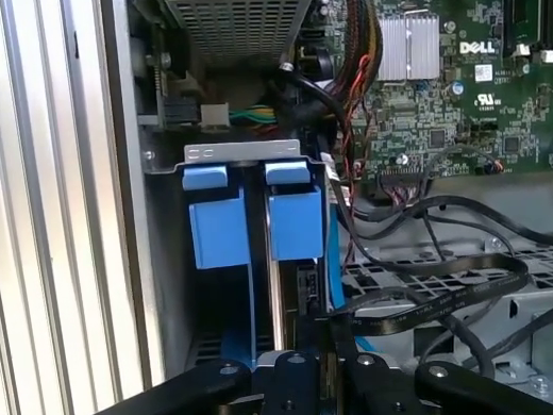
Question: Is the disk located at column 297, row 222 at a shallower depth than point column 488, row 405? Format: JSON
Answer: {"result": false}

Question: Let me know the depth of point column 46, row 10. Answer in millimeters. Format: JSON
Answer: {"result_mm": 291}

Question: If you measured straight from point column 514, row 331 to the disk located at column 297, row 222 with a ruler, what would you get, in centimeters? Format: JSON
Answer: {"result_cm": 16.7}

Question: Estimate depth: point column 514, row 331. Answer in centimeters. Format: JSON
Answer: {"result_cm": 24.3}

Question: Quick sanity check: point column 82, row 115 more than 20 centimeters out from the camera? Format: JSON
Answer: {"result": true}

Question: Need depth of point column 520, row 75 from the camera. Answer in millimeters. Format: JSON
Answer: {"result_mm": 301}

